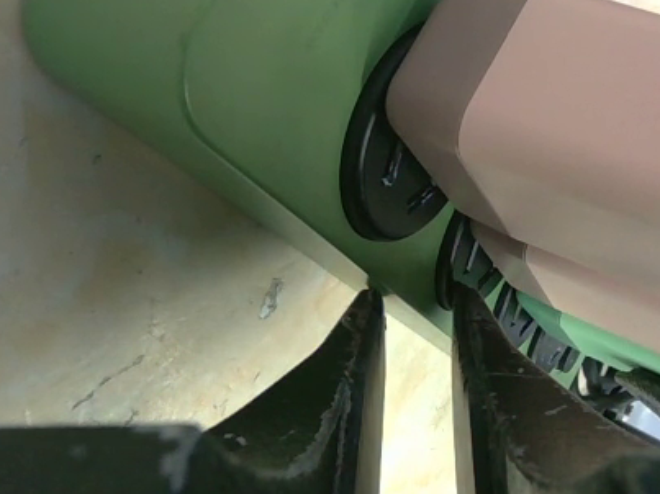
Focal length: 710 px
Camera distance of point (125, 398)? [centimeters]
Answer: 13.0
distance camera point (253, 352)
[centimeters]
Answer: 15.3
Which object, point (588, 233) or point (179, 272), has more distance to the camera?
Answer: point (179, 272)
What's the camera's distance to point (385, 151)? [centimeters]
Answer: 10.3
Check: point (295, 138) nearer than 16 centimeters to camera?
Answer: Yep
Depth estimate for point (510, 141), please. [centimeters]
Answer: 8.6
